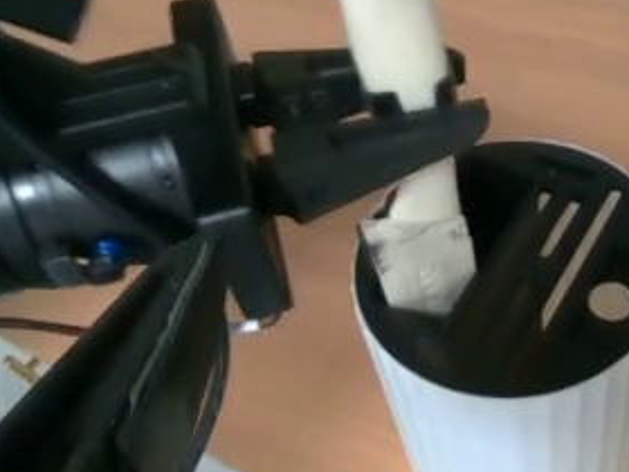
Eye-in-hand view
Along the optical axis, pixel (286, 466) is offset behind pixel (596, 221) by 0.197 metres.
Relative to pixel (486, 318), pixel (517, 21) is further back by 0.421 metres.
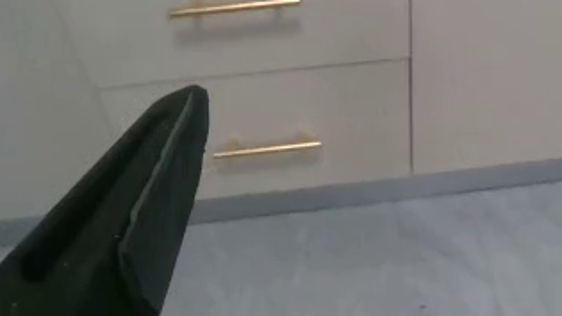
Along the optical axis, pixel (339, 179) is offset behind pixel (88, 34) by 0.185 metres.
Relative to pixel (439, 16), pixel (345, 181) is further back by 0.205 metres.
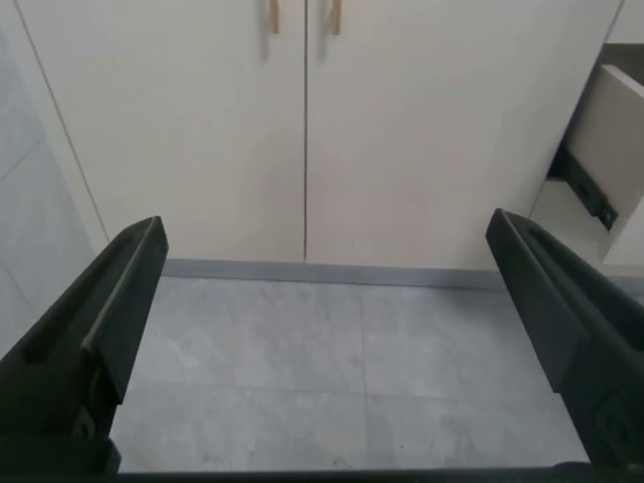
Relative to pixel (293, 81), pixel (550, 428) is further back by 0.144 metres.
